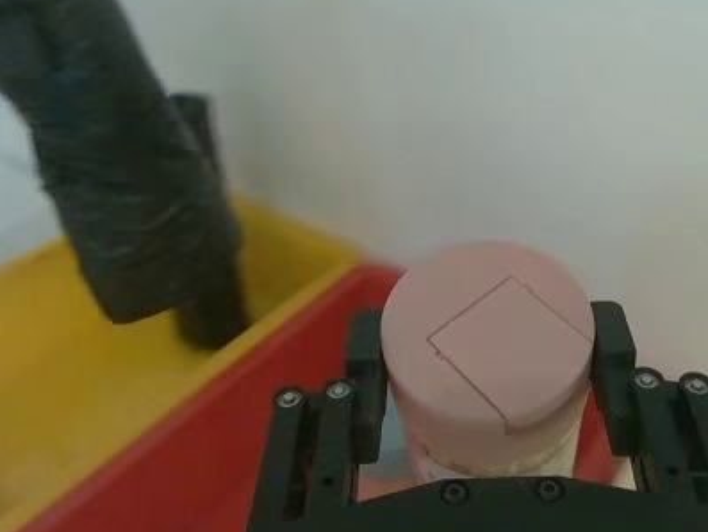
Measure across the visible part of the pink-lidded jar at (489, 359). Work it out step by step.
True size ≈ 4.6 cm
Opposite edges: (387, 364), (590, 356)
Apparent size = √((590 − 387)² + (364 − 356)²) = 203 px
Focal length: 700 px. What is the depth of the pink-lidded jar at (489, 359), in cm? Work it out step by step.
Distance = focal length × true size / apparent size = 700 × 4.6 / 203 = 15.9 cm
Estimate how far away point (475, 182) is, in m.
0.36
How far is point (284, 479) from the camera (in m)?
0.13
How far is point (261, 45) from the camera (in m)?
0.41
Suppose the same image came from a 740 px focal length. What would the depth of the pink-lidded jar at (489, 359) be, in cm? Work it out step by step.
Distance = focal length × true size / apparent size = 740 × 4.6 / 203 = 16.8 cm
